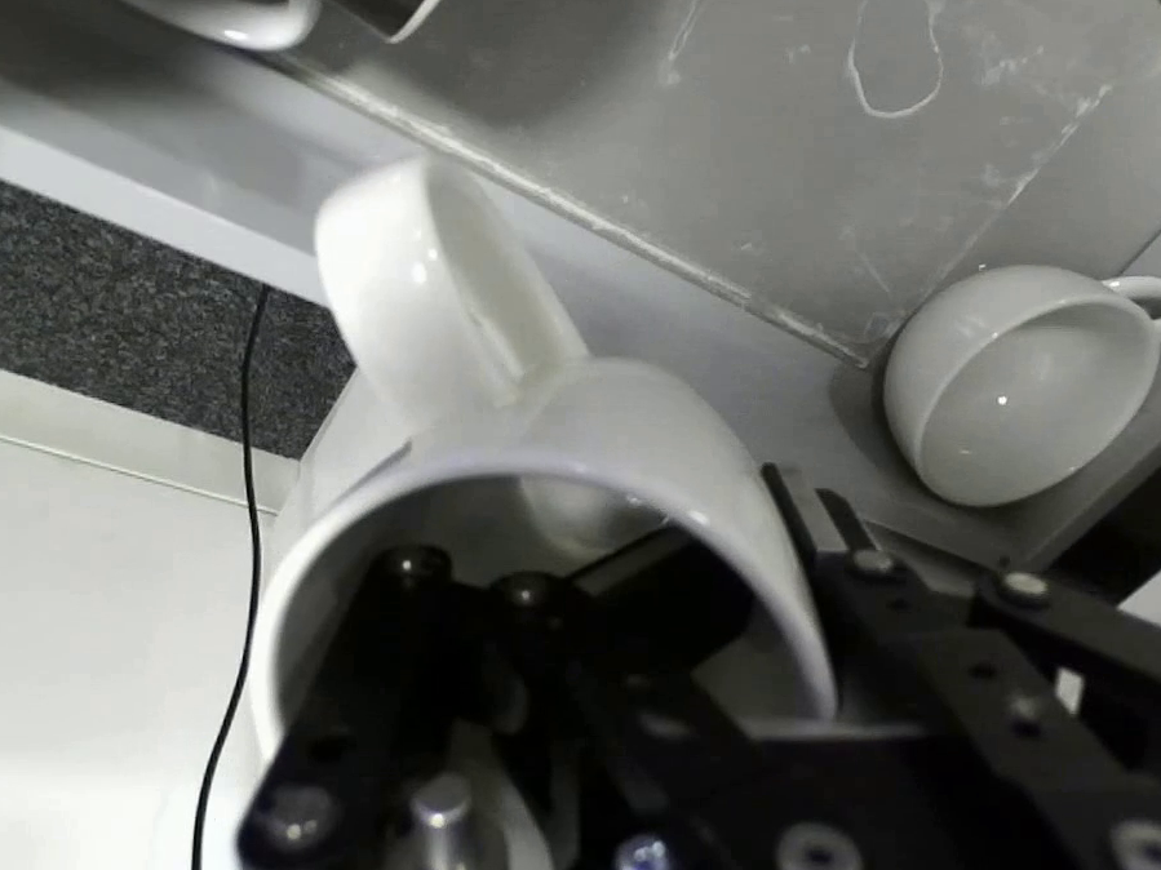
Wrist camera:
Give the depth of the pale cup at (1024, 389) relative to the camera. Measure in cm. 36.6 centimeters
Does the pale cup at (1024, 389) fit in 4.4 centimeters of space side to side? no
